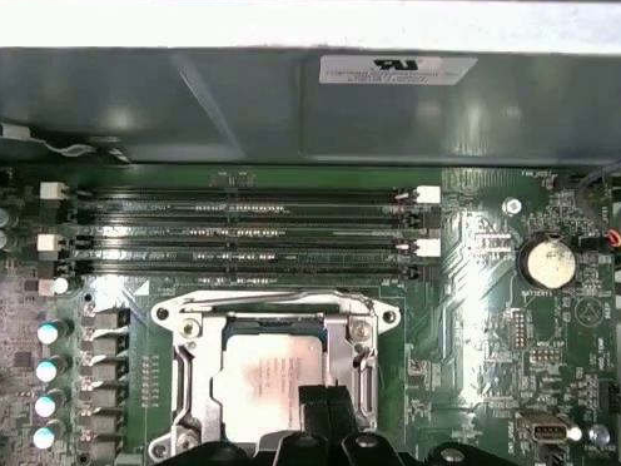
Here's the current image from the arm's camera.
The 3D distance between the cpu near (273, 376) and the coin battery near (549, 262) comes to 4.8 inches.
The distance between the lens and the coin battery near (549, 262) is 8.1 inches.
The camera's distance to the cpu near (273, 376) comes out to 7.9 inches.
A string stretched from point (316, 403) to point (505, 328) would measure 4.1 inches.
